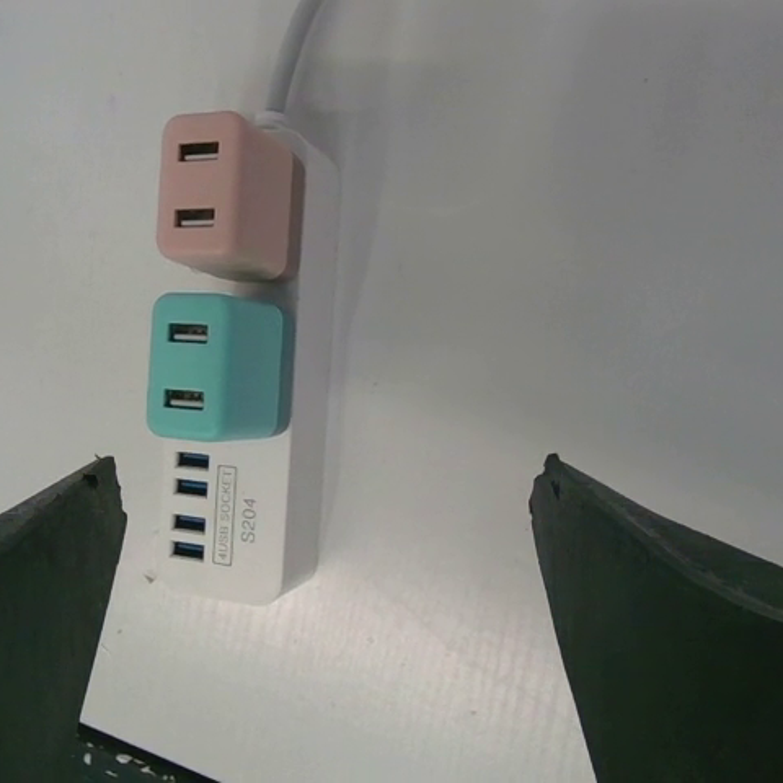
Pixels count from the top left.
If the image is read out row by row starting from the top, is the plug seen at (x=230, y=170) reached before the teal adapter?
yes
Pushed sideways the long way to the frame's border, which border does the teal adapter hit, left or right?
right
